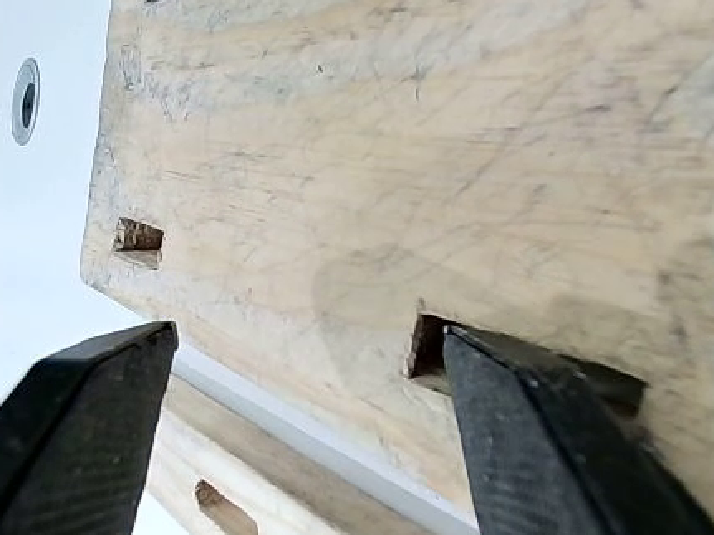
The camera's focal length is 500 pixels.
How distant is point column 199, row 529 from point column 305, row 320, in meters?

0.074 m

What distance is point column 325, row 171 from the camera at, in meters?

0.119 m

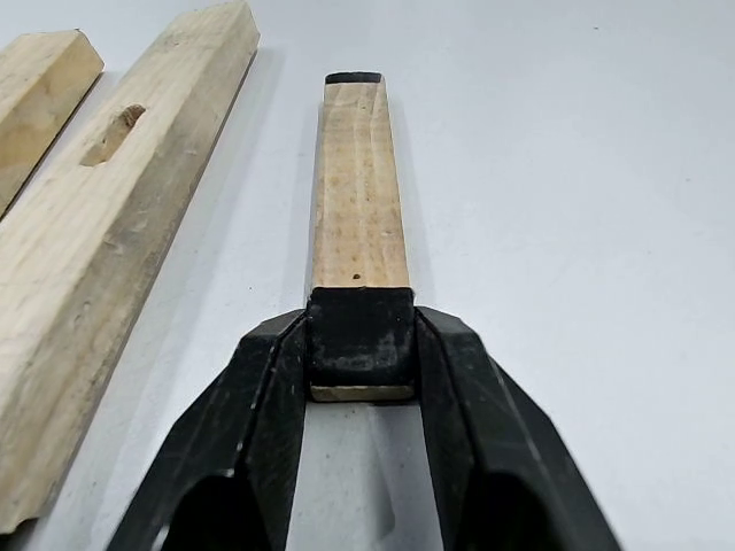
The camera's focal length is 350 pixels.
How distant is point column 48, row 349 from point column 618, row 427, in meters?

0.143 m

What distance is point column 374, row 286 from the camera at, in meters?

0.098 m

